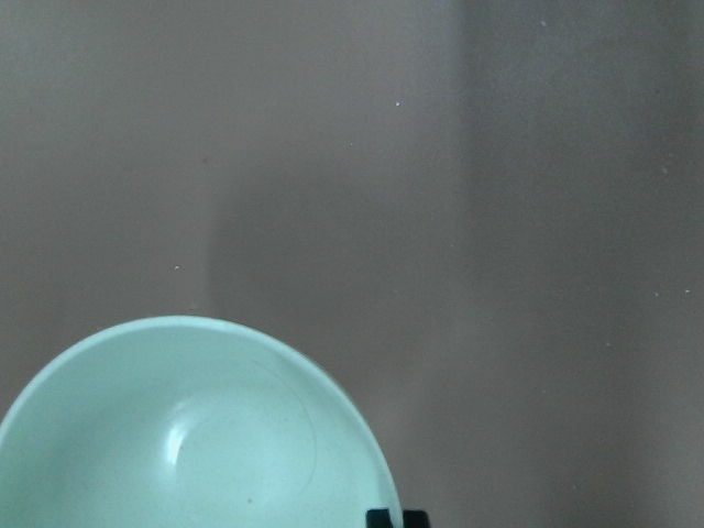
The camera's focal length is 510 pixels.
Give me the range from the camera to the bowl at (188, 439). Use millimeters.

Its depth is about 204 mm.

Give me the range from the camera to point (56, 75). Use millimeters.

Its depth is about 365 mm.

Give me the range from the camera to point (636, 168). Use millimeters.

Its depth is about 245 mm.

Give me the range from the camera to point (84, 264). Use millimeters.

Its depth is about 355 mm.

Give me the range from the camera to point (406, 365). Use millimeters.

Its depth is about 281 mm.

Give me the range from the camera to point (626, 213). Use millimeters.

Its depth is about 246 mm.

